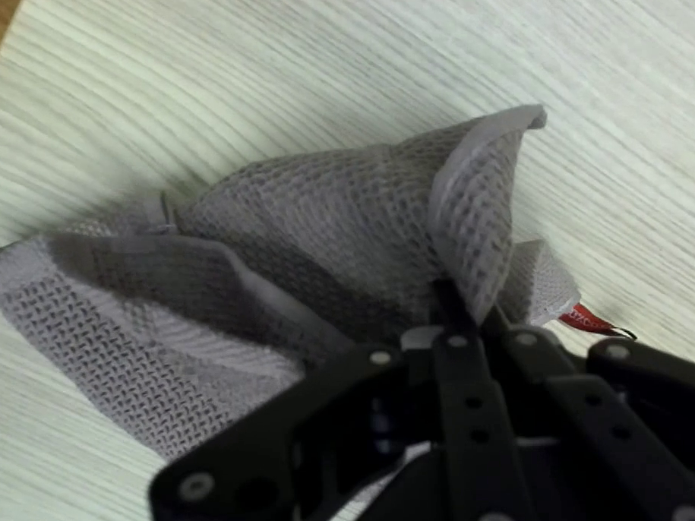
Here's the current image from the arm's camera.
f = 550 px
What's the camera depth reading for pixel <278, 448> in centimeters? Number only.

9.3

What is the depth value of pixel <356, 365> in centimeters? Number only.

11.8

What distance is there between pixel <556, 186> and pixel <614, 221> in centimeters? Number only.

3.6

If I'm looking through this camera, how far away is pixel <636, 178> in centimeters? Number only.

26.6

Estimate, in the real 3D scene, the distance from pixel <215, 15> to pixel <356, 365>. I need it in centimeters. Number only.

18.2

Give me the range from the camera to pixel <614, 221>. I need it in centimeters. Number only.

27.1

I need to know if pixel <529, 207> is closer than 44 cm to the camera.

Yep.

